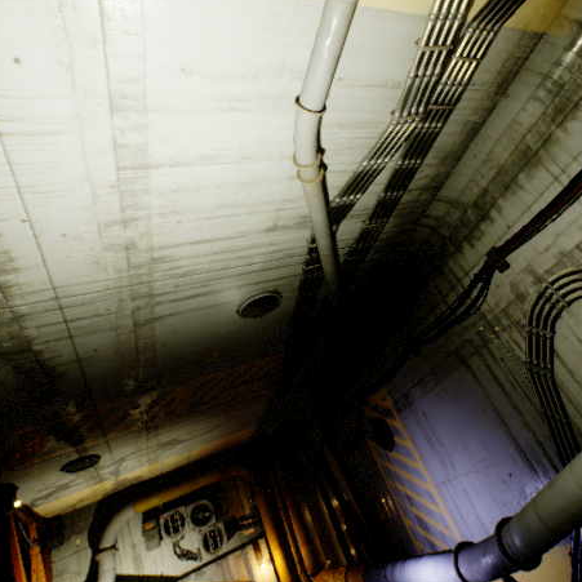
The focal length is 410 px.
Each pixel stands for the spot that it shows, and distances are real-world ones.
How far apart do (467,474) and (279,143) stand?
717cm

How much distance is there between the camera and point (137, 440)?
11193 mm

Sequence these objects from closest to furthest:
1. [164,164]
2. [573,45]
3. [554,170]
[164,164] → [573,45] → [554,170]

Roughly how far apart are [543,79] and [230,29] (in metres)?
4.14

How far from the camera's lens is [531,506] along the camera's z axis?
5358 millimetres

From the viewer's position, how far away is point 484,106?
16.9ft

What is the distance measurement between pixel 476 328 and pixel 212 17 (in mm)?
6124

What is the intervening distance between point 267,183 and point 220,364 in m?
5.18

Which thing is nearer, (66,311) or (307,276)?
(66,311)

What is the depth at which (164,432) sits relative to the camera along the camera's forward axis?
1154 centimetres

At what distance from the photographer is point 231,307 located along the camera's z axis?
7207 mm

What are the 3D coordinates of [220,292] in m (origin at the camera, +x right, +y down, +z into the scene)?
(-1.09, -0.02, 6.64)

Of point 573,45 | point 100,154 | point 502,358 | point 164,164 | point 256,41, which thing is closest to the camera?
point 256,41

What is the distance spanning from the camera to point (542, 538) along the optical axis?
17.3ft

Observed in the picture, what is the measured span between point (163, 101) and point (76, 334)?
12.8 ft

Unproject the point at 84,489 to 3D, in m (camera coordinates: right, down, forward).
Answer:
(-5.87, 5.62, 13.02)

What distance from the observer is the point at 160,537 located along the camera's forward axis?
574 inches

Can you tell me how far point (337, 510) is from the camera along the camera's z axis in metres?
14.3

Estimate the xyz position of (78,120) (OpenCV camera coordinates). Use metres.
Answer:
(-1.77, -1.44, 3.49)

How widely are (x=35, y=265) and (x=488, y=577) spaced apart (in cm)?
752

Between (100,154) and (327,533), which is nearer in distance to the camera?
(100,154)

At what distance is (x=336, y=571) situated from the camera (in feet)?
40.3

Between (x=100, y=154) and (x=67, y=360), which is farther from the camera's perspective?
(x=67, y=360)
